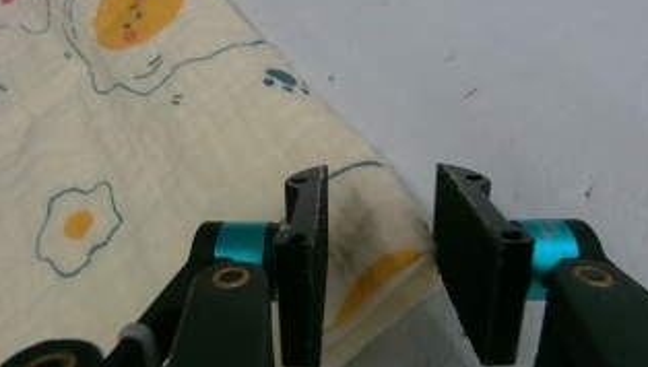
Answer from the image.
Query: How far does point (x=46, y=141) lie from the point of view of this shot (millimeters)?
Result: 162 millimeters
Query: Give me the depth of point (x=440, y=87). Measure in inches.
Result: 5.3 inches
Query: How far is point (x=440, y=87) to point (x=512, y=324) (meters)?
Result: 0.081 meters
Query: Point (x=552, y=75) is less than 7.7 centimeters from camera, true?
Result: no
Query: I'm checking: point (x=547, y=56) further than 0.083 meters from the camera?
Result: yes
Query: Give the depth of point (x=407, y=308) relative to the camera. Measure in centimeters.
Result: 9.6 centimeters
